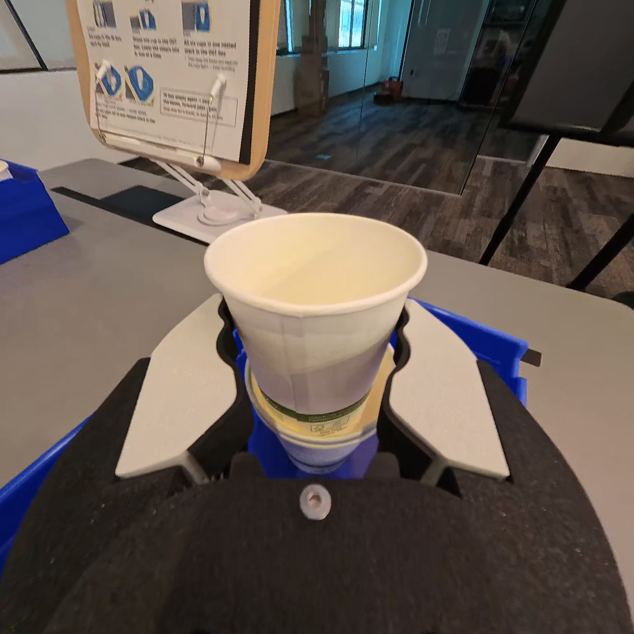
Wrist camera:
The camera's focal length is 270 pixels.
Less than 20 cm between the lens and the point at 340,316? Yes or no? Yes.
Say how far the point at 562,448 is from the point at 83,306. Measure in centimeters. 55.9 cm.
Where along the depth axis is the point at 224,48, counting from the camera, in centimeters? 29.0 cm.
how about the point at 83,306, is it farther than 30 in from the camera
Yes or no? No.
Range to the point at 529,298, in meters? 0.378 m.
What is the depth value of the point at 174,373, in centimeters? 8.0 cm.
